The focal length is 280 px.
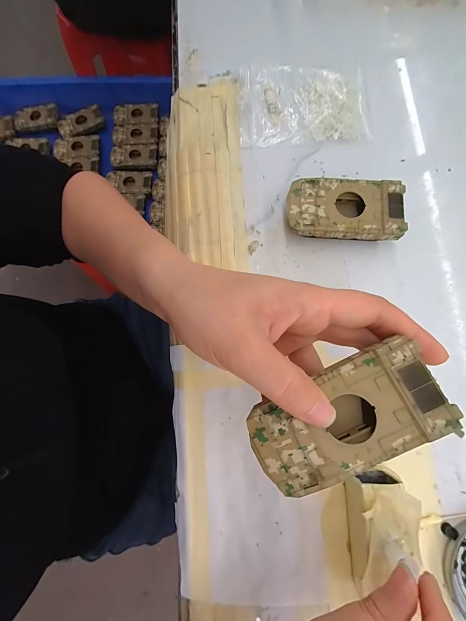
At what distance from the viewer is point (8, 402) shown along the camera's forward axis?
0.175 meters

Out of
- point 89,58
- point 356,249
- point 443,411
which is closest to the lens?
point 443,411

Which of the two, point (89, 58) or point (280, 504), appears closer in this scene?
point (280, 504)

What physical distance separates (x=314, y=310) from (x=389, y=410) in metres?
0.061

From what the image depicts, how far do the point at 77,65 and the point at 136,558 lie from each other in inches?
59.09

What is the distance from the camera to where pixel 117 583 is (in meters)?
0.851

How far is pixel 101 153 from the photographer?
0.577m

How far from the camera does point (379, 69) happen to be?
0.447 metres

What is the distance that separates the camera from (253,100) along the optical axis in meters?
0.279

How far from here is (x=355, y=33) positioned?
0.391 m

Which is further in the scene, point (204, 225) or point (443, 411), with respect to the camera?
point (204, 225)

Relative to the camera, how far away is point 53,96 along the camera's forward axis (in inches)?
22.36

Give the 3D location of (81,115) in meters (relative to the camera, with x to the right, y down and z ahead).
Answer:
(-0.321, -0.415, 0.589)

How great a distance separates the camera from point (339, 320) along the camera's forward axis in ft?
0.483

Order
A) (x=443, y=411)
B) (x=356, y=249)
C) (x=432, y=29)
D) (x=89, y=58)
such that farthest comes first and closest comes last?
(x=89, y=58), (x=432, y=29), (x=356, y=249), (x=443, y=411)

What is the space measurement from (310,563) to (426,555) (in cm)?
8.6

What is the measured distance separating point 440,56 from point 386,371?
56.7 cm

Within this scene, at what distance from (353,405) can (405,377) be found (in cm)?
3.4

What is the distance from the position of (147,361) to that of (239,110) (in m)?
0.309

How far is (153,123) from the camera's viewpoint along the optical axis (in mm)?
588

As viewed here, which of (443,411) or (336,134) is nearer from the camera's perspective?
(443,411)

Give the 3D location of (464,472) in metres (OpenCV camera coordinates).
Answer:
(0.182, 0.127, 0.218)

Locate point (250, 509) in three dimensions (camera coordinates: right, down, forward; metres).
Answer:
(0.014, 0.152, 0.212)
